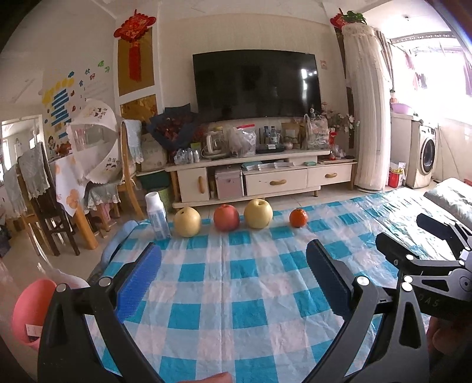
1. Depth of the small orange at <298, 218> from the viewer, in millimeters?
463 millimeters
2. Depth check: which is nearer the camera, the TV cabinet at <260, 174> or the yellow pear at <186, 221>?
the yellow pear
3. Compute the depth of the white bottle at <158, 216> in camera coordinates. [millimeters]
451 millimeters
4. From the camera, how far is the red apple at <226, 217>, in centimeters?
47.5 centimeters
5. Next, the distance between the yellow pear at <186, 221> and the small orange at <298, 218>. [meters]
0.297 meters
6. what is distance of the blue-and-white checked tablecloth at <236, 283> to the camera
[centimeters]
32.0 centimeters
